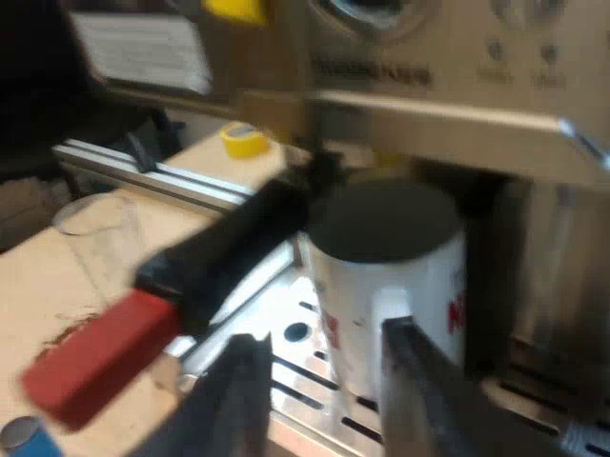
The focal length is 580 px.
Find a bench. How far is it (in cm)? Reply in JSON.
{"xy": [48, 295], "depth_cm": 54.1}
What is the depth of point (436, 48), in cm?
15.6
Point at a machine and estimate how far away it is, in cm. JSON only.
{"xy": [429, 67], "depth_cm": 16.0}
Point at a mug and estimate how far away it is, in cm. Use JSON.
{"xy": [391, 276], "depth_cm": 26.2}
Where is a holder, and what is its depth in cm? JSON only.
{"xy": [229, 242], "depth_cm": 21.8}
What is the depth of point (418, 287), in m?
0.265
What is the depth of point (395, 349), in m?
0.102
